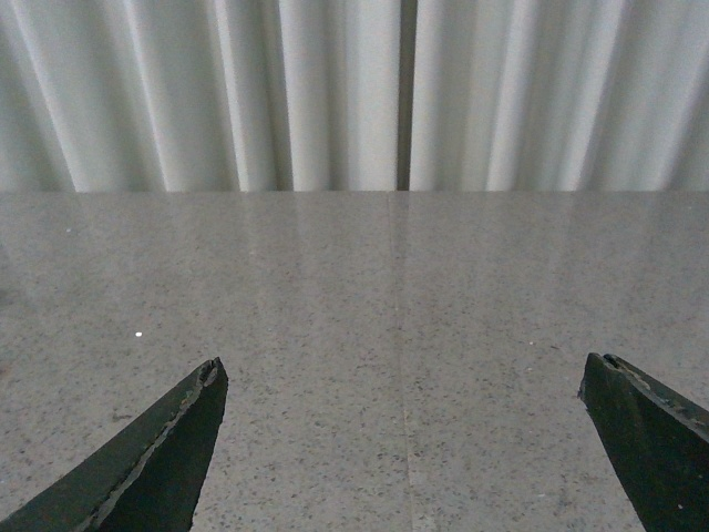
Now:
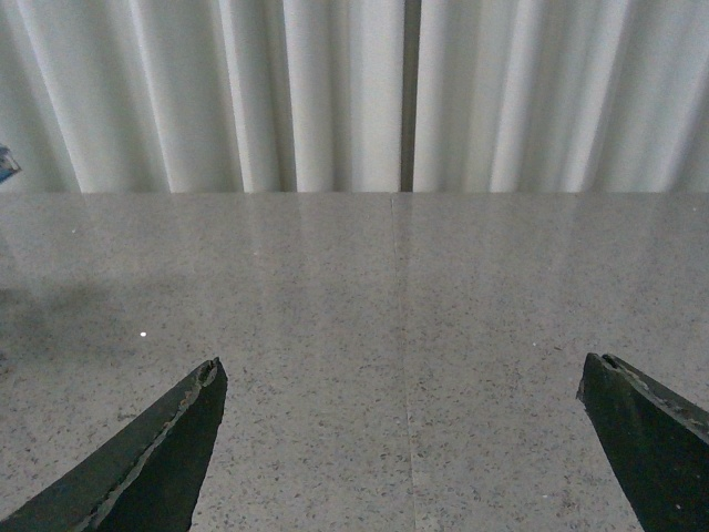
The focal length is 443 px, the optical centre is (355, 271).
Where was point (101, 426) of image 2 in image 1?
[96, 427]
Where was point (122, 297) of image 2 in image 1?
[117, 297]
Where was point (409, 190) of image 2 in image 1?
[405, 188]
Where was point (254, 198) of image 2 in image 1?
[250, 197]
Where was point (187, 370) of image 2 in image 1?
[184, 371]
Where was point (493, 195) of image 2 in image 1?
[490, 194]
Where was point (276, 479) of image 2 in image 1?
[272, 479]
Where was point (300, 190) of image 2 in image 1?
[297, 189]
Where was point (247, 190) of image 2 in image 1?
[243, 189]
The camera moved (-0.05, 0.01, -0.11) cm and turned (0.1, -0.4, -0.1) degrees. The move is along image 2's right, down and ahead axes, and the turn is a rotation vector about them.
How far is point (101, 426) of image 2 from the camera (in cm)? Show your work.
In image 1: (96, 427)
Lens distortion: small
With the camera's turn undone = (96, 427) rotated by (-0.1, 0.4, 0.1) degrees = (100, 427)
Parallax in x = 100 - 101 = -1 px, too small to triangulate
Estimated depth ≈ 29.1 cm
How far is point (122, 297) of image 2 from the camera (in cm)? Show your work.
In image 1: (117, 297)
Lens distortion: small
With the camera's turn undone = (117, 297) rotated by (-0.1, 0.4, 0.1) degrees = (121, 297)
Parallax in x = 121 - 122 = -1 px, too small to triangulate
Estimated depth ≈ 42.3 cm
